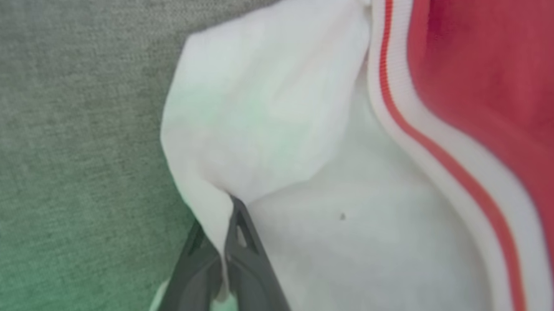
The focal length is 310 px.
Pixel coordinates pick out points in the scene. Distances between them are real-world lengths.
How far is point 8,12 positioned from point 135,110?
1.50 inches

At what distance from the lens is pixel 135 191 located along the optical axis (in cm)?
8.0

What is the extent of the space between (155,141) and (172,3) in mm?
39

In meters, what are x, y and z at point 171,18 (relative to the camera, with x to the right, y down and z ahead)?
(-0.029, -0.038, 0.082)

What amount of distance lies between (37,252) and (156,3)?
2.90 inches

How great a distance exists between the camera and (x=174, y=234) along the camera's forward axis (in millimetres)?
86

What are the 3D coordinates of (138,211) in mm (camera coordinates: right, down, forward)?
(-39, 16, 81)

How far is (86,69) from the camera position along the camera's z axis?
2.86 inches

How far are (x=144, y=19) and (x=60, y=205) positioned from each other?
5.5 centimetres

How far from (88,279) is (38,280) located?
1.2cm

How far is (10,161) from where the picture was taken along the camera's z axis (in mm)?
66

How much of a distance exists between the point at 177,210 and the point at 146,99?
0.108 ft

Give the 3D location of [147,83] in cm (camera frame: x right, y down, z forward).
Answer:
(-3.6, -2.0, 8.0)

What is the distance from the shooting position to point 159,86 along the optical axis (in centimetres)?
8.1

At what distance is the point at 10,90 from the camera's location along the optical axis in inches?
2.56

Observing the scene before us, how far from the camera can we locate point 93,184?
0.245 ft

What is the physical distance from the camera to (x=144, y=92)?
0.08 meters

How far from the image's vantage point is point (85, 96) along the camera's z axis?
0.07 m
